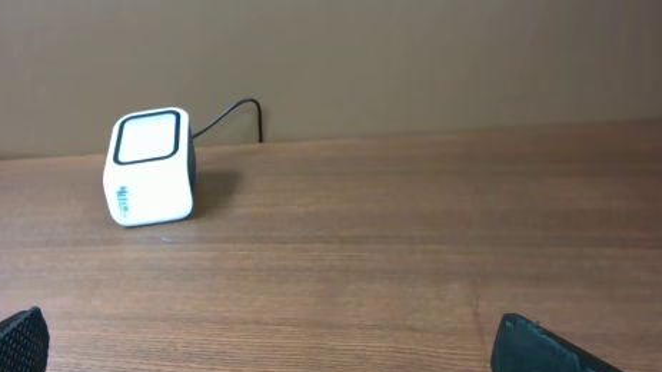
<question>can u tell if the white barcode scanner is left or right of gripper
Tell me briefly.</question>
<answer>Pretty sure it's left.</answer>
